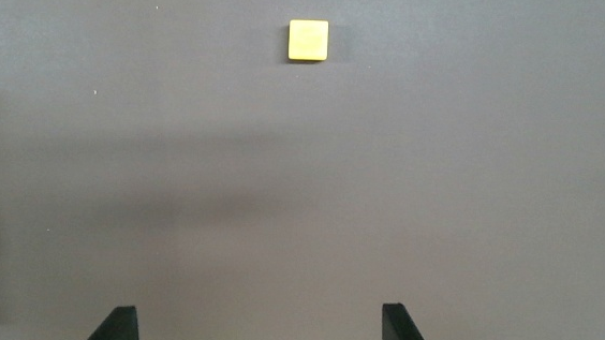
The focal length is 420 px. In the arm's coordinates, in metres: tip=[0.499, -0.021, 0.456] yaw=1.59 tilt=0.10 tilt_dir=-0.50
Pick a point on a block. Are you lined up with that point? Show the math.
Block: pixel (308, 43)
Where the gripper would land: (293, 136)
Gap right in the picture ≈ 0.022 m
Gap up in the picture ≈ 0.131 m
Picture right, in the arm's axes = (cos(yaw), sin(yaw)) = (cos(1.59), sin(1.59)) = (-0.019, 1.000)
Picture up, in the arm's axes = (-sin(yaw), cos(yaw)) = (-1.000, -0.019)
Move = gap right × picture right + gap up × picture up = 0.022 × (-0.019, 1.000) + 0.131 × (-1.000, -0.019) = (-0.131, 0.020) m
Goal = tip + move = (0.499, -0.021) + (-0.131, 0.020) = (0.368, -0.001) m
Length of the move = √((-0.131)² + 0.020²) = 0.133 m
Lined up (within 0.02 m)? 0.133 ≥ 0.02, so no
